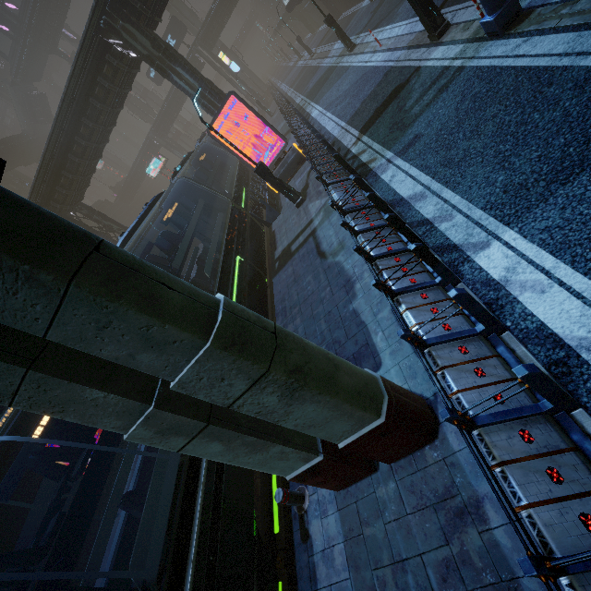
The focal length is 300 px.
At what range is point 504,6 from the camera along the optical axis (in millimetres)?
7246

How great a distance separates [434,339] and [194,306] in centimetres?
332

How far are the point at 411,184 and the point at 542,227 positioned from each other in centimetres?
372

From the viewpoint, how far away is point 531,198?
16.0ft

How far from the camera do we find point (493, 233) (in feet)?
16.8

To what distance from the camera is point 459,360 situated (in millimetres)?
3947

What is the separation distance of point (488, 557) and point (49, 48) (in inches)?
2600

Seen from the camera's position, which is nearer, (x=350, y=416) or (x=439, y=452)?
(x=350, y=416)

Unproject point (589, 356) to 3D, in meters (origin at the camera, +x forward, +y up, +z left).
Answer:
(3.41, -0.71, -3.39)

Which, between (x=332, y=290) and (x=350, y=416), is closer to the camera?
(x=350, y=416)

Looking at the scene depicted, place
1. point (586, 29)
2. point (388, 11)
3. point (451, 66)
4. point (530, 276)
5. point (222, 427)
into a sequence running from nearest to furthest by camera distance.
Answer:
point (222, 427)
point (530, 276)
point (586, 29)
point (451, 66)
point (388, 11)

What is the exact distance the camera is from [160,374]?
2840 mm

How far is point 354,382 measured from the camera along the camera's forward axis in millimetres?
3533

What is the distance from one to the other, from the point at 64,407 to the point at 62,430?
8.29 feet

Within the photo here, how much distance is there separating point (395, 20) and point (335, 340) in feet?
59.2

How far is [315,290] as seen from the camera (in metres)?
8.90

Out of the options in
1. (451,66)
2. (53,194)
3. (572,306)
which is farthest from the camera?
(53,194)

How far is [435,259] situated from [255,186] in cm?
1503

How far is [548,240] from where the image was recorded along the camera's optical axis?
14.3 feet

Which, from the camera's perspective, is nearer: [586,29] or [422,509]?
[422,509]

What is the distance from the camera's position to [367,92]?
13625 mm

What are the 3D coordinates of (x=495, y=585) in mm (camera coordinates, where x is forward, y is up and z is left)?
(3135, -3081, -2121)

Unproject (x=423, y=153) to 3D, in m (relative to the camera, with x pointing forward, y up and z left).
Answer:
(7.87, 3.78, -3.41)
